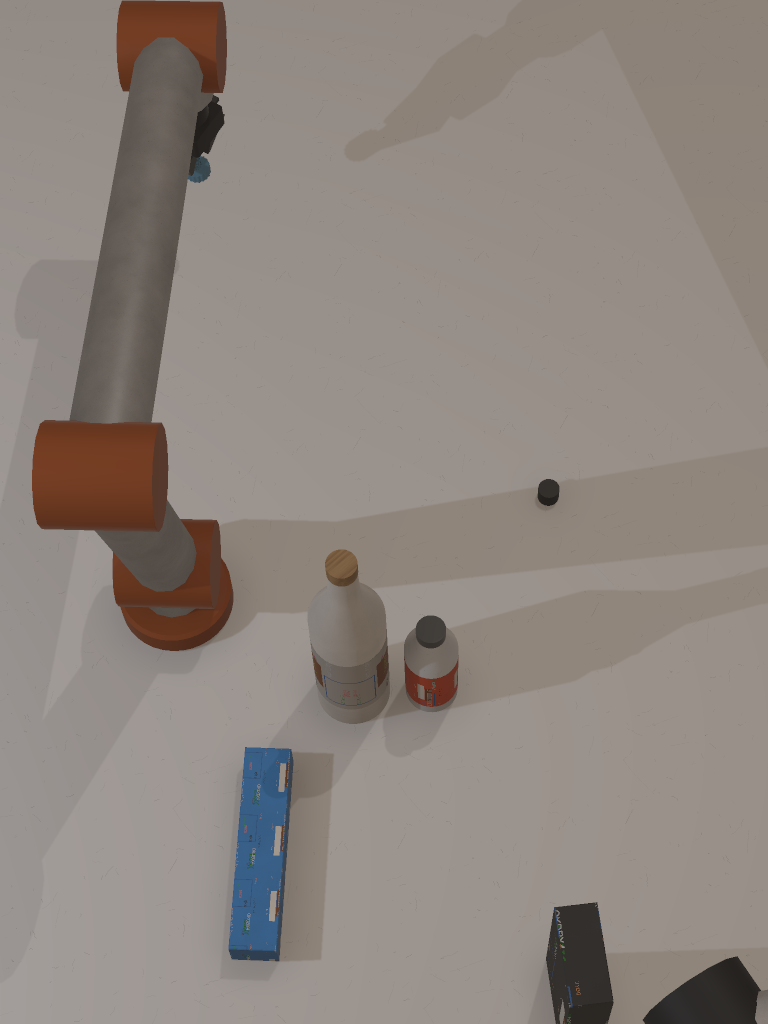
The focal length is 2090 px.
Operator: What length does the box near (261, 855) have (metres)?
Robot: 0.21 m end to end.
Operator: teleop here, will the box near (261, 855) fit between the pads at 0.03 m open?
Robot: Nope
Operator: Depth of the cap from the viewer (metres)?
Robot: Maybe 2.27 m.
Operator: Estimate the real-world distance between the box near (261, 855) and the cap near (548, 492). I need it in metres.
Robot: ~0.51 m
